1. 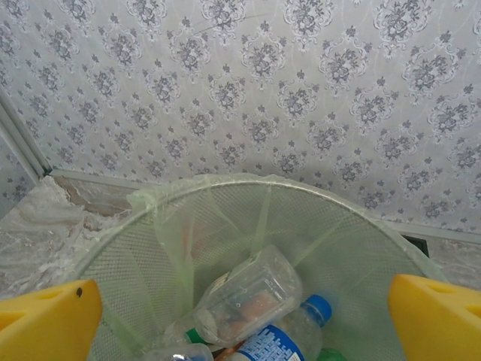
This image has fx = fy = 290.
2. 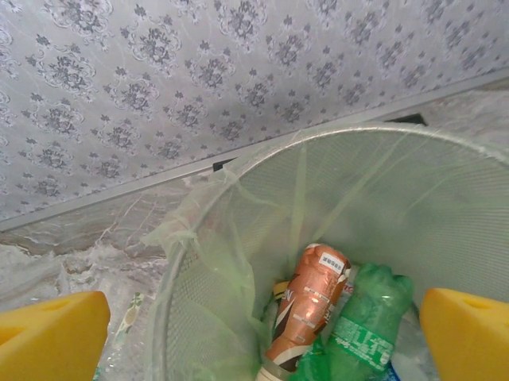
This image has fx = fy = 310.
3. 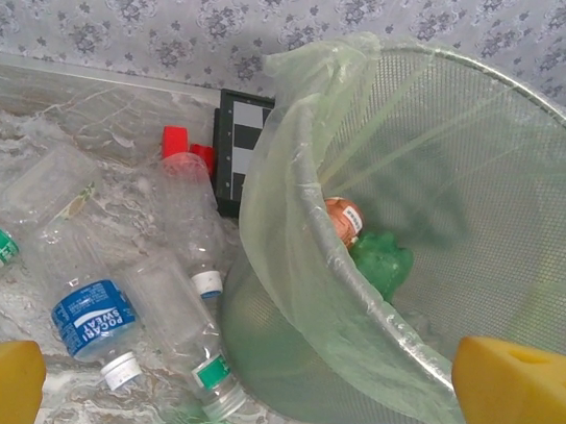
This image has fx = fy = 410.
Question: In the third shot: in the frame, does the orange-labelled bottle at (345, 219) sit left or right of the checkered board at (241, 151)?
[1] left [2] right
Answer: 2

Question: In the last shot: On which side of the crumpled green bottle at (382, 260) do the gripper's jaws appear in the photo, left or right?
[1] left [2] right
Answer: 1

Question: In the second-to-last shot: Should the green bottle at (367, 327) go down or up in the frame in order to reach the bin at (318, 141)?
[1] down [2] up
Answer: 2

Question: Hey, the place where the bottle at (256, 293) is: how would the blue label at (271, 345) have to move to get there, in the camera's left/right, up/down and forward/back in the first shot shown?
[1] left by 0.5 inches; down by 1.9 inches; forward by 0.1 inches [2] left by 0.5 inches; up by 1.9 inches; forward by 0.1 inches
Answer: 2

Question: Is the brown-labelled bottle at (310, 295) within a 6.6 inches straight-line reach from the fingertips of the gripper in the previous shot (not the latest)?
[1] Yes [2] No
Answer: 2

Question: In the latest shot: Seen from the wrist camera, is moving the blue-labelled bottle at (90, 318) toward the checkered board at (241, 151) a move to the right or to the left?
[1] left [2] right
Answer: 2

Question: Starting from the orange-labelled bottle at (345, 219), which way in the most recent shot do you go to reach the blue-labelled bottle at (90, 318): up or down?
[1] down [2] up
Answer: 1

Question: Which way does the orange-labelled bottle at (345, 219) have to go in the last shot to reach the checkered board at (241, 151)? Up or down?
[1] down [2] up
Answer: 2

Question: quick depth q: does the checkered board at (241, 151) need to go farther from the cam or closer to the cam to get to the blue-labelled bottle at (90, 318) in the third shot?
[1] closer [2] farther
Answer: 1

